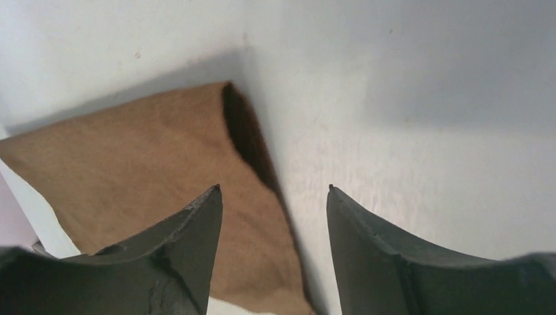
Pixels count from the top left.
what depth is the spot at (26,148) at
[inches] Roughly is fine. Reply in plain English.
Estimated at 15 inches.

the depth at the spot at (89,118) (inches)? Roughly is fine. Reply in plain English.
Somewhere near 11 inches.

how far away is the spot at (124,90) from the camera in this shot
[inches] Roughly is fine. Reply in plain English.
10 inches, roughly.

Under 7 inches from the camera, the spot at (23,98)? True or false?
False

